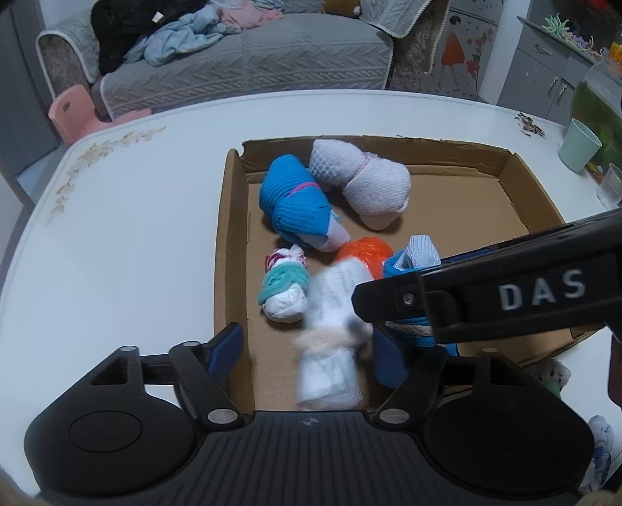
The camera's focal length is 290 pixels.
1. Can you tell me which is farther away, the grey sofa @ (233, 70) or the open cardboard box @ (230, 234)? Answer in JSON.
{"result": "grey sofa"}
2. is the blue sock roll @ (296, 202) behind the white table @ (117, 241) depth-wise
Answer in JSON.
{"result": false}
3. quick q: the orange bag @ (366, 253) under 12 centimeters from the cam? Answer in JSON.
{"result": false}
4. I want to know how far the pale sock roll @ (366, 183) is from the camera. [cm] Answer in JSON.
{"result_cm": 21.1}
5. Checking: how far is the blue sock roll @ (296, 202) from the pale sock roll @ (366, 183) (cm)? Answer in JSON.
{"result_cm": 5.6}
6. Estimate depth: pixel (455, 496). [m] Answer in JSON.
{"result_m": 0.035}
